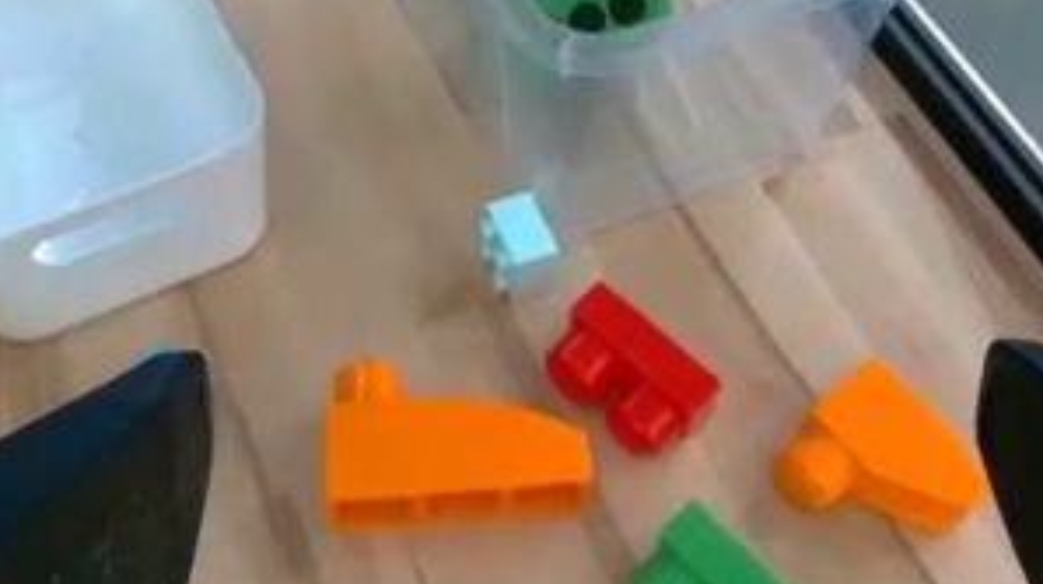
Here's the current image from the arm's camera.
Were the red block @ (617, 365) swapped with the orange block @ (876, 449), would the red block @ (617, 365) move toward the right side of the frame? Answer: Yes.
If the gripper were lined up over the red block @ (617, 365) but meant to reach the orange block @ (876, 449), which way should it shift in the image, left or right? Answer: Right.
